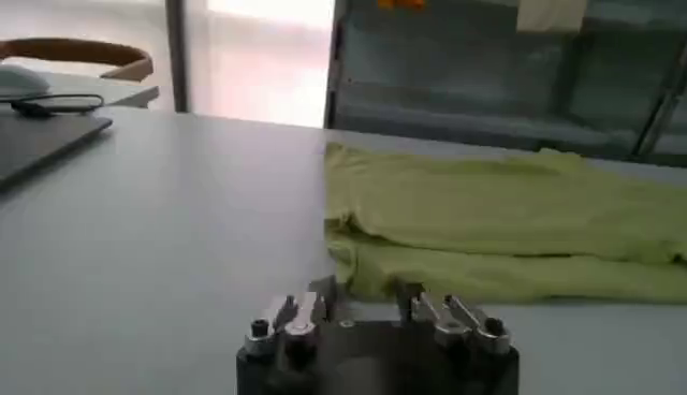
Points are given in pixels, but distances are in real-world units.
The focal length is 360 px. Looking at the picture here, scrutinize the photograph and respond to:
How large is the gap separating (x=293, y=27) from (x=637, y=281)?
1542mm

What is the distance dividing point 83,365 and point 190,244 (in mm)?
103

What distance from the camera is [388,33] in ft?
4.390

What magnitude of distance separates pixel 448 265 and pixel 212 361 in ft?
0.555

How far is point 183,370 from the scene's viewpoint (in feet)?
0.542

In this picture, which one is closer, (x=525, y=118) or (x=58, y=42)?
(x=525, y=118)

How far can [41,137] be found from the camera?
36.1 centimetres

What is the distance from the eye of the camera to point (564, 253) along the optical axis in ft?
0.965

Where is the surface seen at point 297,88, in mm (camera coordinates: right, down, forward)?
(-214, -518, 1618)

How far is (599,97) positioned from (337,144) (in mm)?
1395

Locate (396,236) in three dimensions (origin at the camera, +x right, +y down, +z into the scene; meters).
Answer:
(0.042, 0.028, 0.286)

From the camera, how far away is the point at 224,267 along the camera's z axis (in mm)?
235

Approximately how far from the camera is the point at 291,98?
1636 mm

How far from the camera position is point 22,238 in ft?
0.774

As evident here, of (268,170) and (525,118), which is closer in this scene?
(268,170)

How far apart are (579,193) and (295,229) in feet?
1.183

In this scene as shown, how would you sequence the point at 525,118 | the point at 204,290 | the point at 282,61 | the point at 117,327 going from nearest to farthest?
the point at 117,327
the point at 204,290
the point at 525,118
the point at 282,61

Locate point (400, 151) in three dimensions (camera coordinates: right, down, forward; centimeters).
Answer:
(8.0, -7.1, 50.5)

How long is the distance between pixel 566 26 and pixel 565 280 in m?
1.052

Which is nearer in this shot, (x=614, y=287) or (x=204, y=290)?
(x=204, y=290)

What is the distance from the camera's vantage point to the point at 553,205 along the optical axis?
394 mm

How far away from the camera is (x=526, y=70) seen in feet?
4.610

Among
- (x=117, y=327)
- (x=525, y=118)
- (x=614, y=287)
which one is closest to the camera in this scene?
(x=117, y=327)
